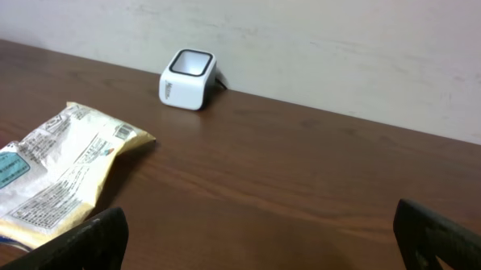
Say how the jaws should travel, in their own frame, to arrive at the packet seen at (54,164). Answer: 22.5 cm left, then 8.1 cm down, then 17.4 cm forward
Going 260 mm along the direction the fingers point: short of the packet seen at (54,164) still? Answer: No
